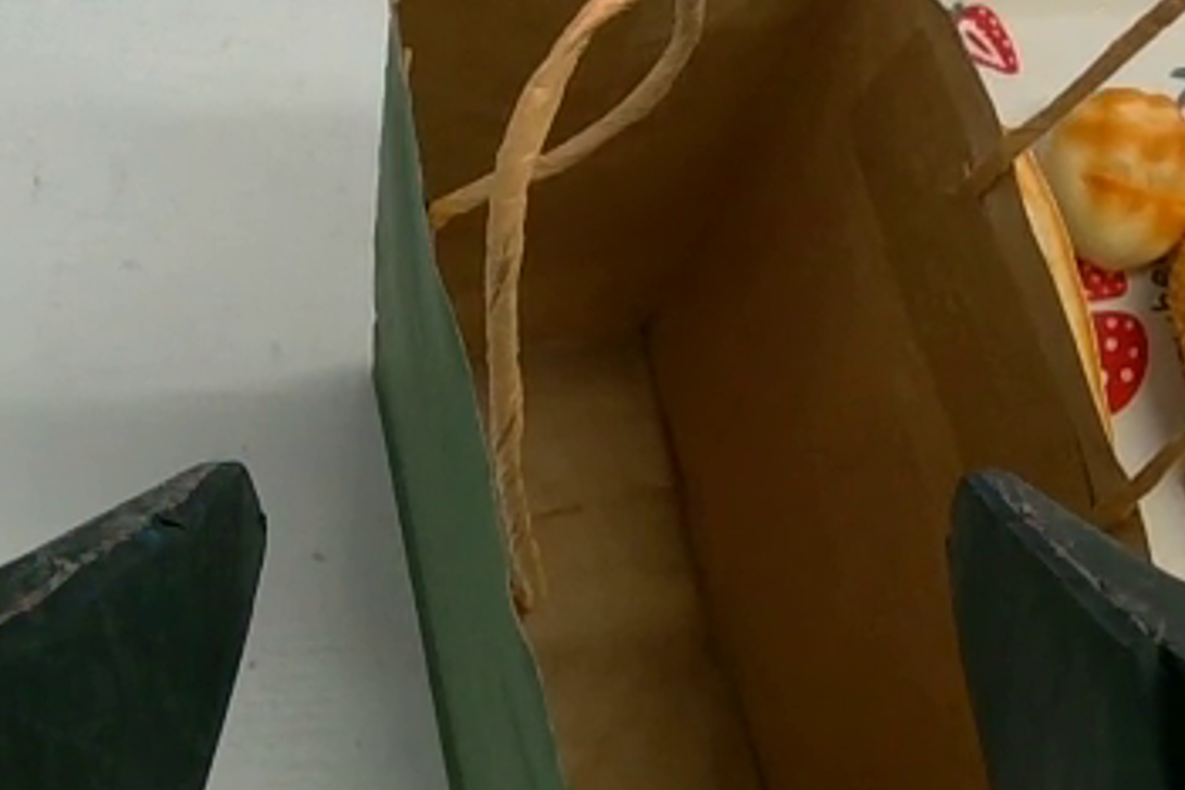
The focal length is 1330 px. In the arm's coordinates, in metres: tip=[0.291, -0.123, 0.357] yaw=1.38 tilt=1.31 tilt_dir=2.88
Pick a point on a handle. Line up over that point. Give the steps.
Handle: at (511, 234)
Going straight down, the gripper lands at: (493, 642)
Gap right in the image ≈ -0.012 m
Gap up in the image ≈ 0.030 m
Image right, in the arm's axes = (cos(yaw), sin(yaw)) = (cos(1.38), sin(1.38)) = (0.190, 0.982)
Image up, in the arm's axes = (-sin(yaw), cos(yaw)) = (-0.982, 0.190)
Move = gap right × image right + gap up × image up = -0.012 × (0.190, 0.982) + 0.030 × (-0.982, 0.190) = (-0.032, -0.006) m
Goal = tip + move = (0.291, -0.123) + (-0.032, -0.006) = (0.259, -0.129) m
Length of the move = √((-0.032)² + (-0.006)²) = 0.033 m
Already lined up (within 0.02 m)? 0.033 ≥ 0.02, so no
